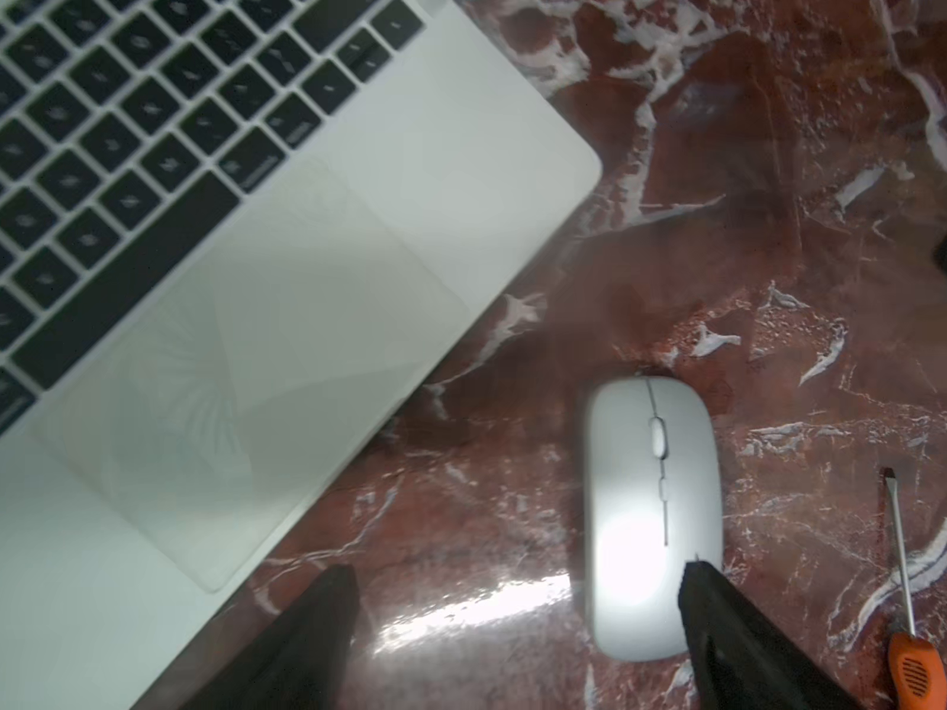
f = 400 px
Question: For the next grasp on the orange screwdriver seen at (914, 657), shift left or shift right?
Answer: Easy: right.

Question: How far should the hand move laterally to line up with the white mouse seen at (653, 491)?
Answer: I'd say 2.1 inches to the right.

Question: Forward distance along the approach axis, fingertips to the white mouse seen at (653, 491)?
Answer: It's 2.1 inches.

Question: Give me the depth of the orange screwdriver seen at (914, 657).
Answer: Roughly 7.2 inches.

